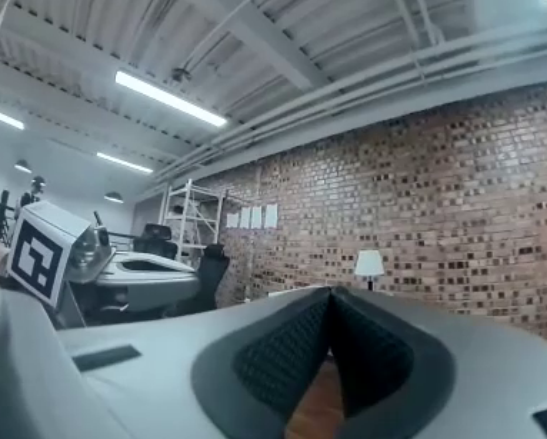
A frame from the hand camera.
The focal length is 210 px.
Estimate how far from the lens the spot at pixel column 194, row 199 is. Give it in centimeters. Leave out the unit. 385.5
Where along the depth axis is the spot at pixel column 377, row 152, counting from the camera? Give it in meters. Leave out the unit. 1.736
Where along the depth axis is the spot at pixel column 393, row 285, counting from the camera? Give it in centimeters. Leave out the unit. 154.5
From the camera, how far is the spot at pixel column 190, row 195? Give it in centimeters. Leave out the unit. 343.3
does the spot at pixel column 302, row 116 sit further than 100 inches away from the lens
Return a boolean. false
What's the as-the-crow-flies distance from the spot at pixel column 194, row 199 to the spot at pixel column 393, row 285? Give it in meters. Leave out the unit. 3.376
